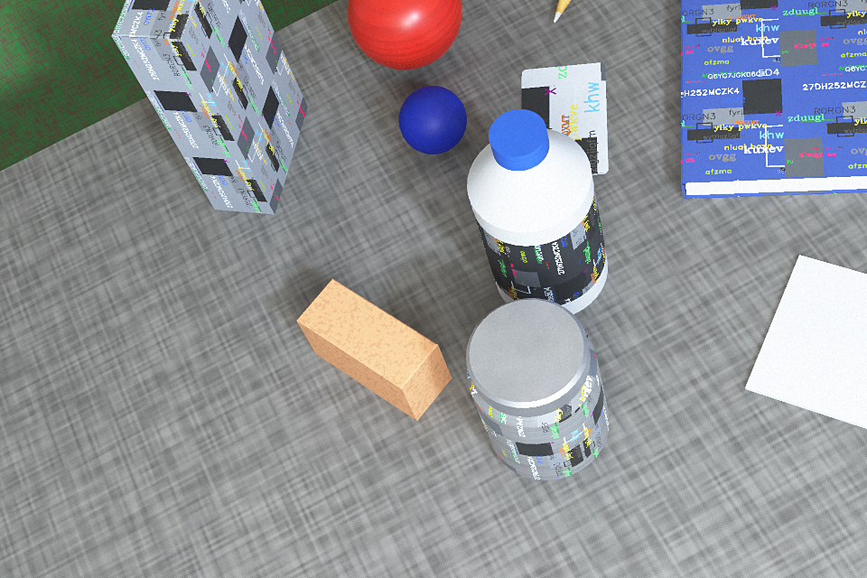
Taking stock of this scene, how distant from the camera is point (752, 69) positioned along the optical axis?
88.0 cm

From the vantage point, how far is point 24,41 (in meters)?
1.33

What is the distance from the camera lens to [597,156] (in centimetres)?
89.1

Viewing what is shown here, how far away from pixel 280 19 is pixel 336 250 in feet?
2.03

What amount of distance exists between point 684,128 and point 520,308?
7.80 inches

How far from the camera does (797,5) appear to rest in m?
0.90

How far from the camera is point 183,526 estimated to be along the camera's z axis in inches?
32.35

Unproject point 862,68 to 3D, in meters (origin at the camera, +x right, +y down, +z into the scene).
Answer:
(0.258, -0.132, 0.865)

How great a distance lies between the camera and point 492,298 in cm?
85.7

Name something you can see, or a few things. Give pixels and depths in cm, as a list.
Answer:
- box (375, 349): 80.4 cm
- jar (537, 388): 71.5 cm

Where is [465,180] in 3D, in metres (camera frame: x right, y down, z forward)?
(0.020, -0.068, 0.903)

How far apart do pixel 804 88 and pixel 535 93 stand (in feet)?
0.55

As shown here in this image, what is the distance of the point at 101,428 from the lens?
2.836 feet

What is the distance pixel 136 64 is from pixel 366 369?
8.35 inches

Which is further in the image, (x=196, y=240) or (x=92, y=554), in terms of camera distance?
(x=196, y=240)

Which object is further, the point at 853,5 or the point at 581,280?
the point at 853,5

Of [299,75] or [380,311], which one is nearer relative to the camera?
[380,311]

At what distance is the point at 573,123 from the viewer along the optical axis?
0.91 meters
